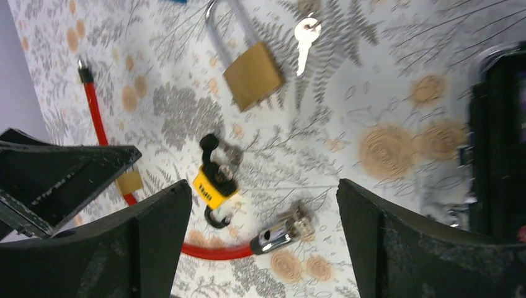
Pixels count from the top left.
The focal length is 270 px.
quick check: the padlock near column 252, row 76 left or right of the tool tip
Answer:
Left.
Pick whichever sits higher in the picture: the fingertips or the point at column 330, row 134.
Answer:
The point at column 330, row 134.
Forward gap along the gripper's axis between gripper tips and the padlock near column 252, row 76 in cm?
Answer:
Roughly 13.4 cm.
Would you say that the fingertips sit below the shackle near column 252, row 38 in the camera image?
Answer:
Yes.
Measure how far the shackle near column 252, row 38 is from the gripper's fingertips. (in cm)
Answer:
Roughly 17.2 cm.
